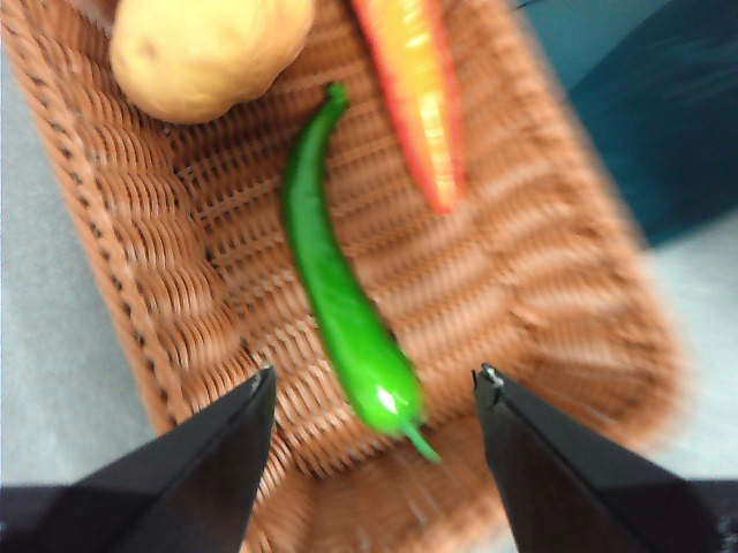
Operator: If the end effector should aim straight at the potato at x=202, y=51, what in-plane move is needed, in centimeters? A rough figure will do. Return JSON. Positive means right and down.
Robot: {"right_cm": -7, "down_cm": -8}
Operator: from the fingertips, is the pepper at x=340, y=289 under 6 cm away
Return JSON.
Robot: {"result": false}
Operator: what's the side-to-side gap from the fingers to the carrot at x=422, y=92
Use centimeters. A rough figure will do. Return JSON. Use signs: + is right.
Robot: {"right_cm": 2}
Operator: How far should the fingers shift up or down, in the wrist frame, to be in line with the carrot at x=422, y=92, in centimeters? A rough figure will do. Return JSON. Positive means down.
Robot: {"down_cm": -7}
Operator: How much reach is still needed along the approach axis to get level with the potato at x=202, y=51, in centimeters? A rough figure will do. Return JSON.
Robot: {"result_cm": 12}
